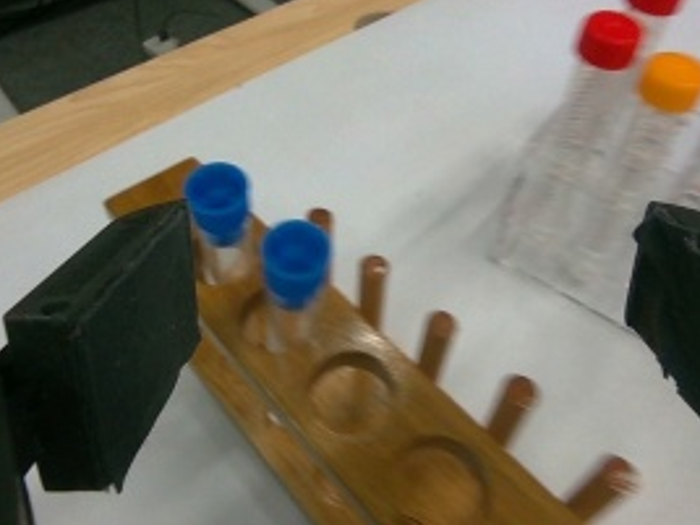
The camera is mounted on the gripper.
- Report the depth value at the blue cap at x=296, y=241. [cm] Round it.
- about 13 centimeters
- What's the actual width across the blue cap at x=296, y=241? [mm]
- about 14 millimeters
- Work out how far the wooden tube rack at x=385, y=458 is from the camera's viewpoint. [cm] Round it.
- about 14 centimeters
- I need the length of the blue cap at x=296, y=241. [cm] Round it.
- about 2 centimeters
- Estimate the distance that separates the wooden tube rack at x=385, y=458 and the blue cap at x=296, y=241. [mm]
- about 56 millimeters
